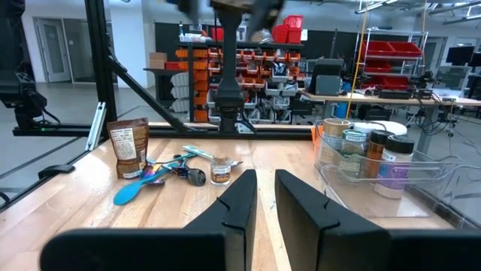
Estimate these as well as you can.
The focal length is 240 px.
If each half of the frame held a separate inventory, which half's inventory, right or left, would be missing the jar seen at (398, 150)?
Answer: left
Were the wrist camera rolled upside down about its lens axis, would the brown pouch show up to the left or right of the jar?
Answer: right
